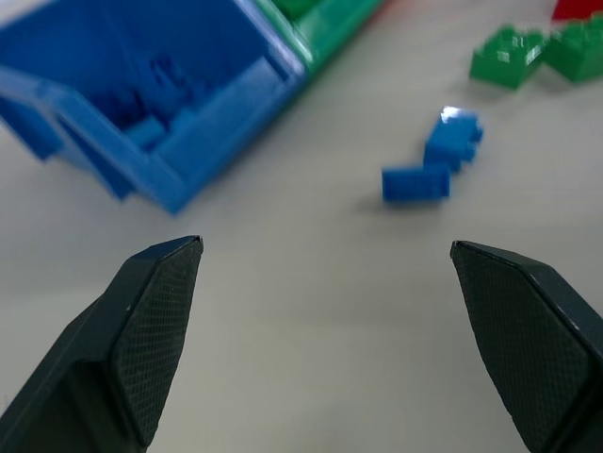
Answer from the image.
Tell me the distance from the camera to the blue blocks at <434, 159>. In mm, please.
185

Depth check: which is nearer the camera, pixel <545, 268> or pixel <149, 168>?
pixel <545, 268>

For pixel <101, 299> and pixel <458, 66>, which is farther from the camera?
pixel <458, 66>

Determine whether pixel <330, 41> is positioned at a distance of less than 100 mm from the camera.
Nope.

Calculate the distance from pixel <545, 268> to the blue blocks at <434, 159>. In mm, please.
121

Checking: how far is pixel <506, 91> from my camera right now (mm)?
222

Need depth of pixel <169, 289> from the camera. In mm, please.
78

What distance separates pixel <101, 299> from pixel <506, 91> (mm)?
243

